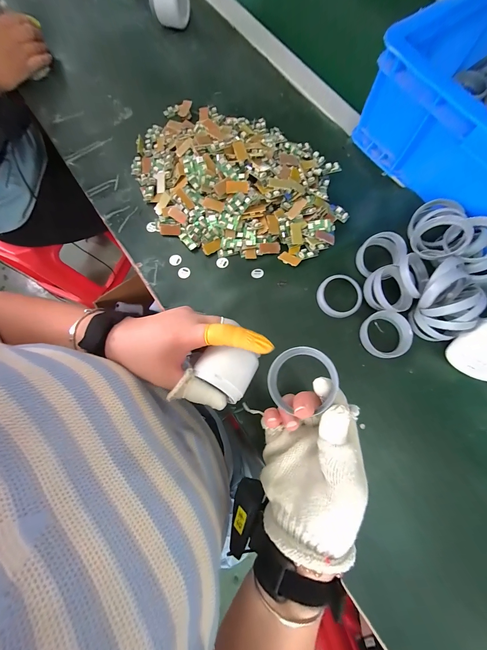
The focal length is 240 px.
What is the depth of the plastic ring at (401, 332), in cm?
31.3
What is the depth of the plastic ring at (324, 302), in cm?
32.8
